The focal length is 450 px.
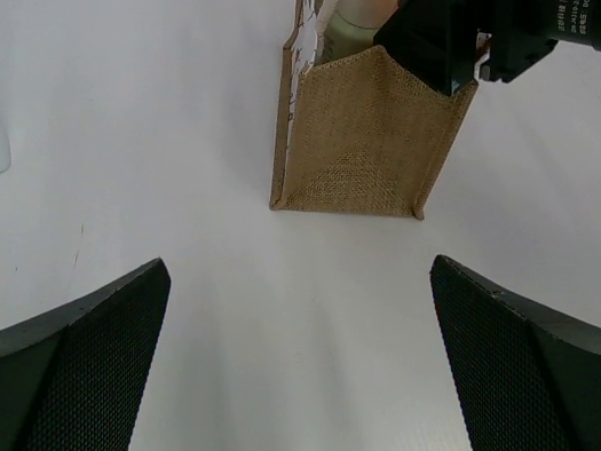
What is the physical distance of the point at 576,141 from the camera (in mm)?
471

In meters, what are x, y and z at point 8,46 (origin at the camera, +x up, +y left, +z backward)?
(0.193, 0.315, -0.476)

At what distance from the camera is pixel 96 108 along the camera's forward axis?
44.0 cm

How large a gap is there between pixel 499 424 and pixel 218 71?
17.94 inches

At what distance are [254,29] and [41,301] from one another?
14.59 inches

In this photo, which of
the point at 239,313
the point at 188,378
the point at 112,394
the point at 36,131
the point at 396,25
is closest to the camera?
the point at 112,394

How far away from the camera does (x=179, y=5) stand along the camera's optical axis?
0.534 m

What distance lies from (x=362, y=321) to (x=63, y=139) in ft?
1.051

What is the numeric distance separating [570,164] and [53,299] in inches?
19.43

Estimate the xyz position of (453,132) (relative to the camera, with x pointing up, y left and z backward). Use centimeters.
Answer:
(6.3, -10.4, -30.0)

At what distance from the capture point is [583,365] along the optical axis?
69 mm

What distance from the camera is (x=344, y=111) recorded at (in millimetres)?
317

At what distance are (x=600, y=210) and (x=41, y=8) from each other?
64.2cm

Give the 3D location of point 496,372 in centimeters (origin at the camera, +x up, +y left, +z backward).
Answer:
(-3.3, -4.4, -10.0)

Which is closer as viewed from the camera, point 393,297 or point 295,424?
point 295,424

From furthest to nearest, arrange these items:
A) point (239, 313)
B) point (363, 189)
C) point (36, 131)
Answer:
point (36, 131) → point (363, 189) → point (239, 313)

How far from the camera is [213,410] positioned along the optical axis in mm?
311

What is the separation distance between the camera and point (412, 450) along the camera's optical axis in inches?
12.09

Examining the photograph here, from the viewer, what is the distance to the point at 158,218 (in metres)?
0.384

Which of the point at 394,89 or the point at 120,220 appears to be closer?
the point at 394,89

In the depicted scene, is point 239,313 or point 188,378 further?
point 239,313

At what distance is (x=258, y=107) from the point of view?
0.458 metres

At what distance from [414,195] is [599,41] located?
7.34 inches
